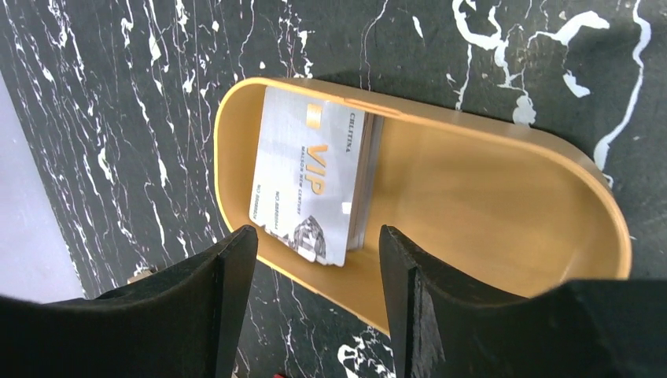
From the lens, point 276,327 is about 287 millimeters away.
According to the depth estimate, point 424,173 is 170 millimeters from the camera.
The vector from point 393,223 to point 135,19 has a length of 267 millimeters.
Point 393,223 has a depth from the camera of 187 millimeters.
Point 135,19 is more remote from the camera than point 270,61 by 67 millimeters.
